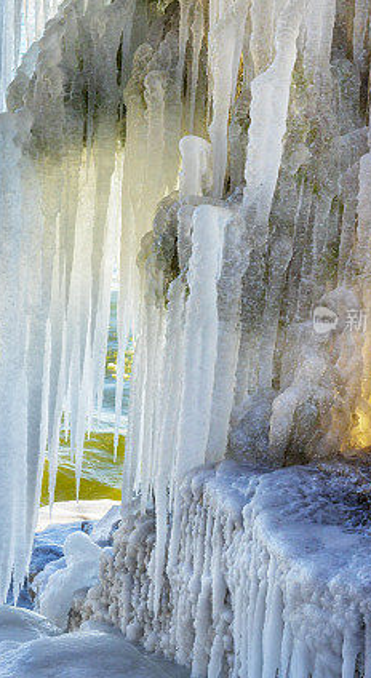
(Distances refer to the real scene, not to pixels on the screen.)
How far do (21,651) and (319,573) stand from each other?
66.4 inches

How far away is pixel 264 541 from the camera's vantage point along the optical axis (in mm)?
5053

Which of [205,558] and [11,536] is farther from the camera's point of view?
[11,536]

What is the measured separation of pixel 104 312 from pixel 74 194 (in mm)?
704

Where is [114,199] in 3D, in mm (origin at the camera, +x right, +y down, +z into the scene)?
(-432, -849, 6984)

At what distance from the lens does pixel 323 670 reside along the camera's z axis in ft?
16.0

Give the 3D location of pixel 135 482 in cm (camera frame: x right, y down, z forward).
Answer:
(-28, 79, 639)

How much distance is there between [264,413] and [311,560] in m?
1.13

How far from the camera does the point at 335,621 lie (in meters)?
4.73

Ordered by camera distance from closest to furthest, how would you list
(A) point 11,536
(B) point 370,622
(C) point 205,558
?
(B) point 370,622
(C) point 205,558
(A) point 11,536

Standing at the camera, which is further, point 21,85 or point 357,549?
point 21,85

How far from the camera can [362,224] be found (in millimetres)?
5731

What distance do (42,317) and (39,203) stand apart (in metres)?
0.64

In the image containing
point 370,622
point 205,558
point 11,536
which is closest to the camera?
point 370,622

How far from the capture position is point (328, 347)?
574cm

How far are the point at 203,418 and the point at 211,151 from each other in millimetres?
1365

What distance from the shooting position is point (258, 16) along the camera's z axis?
562 cm

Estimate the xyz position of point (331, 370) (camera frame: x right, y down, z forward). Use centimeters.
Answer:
(73, 15, 574)

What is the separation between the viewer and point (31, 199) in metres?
6.42

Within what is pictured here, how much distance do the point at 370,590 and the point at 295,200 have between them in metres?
2.03

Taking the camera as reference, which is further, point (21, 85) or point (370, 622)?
point (21, 85)

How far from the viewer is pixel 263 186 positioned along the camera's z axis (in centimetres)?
557

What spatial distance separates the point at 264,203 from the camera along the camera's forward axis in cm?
559
